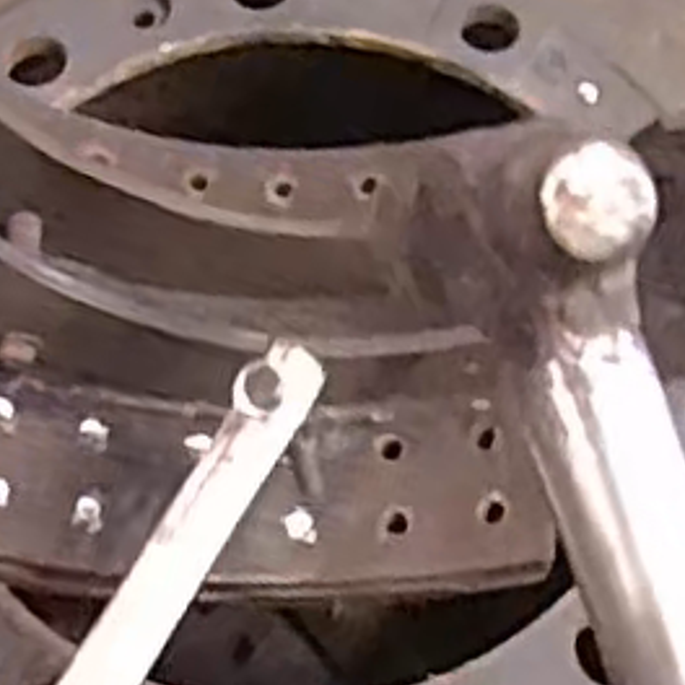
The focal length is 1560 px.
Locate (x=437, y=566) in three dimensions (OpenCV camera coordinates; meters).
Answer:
(0.036, 0.084, 0.605)

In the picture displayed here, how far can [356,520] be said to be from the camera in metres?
0.606

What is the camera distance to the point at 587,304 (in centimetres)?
34.5

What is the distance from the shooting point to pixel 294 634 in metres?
0.792

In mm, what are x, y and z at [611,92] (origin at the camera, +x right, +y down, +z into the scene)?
(116, -108, 666)

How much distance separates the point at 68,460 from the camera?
1.901ft

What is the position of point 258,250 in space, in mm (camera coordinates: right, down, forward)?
(-33, -36, 607)

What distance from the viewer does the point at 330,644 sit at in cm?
79.2

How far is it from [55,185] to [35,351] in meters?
0.062

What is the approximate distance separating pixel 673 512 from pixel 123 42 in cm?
39.1

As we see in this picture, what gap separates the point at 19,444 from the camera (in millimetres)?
568

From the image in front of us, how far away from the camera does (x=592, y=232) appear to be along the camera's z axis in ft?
1.023

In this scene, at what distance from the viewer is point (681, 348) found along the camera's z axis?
580 mm

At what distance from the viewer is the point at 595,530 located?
35.6 centimetres
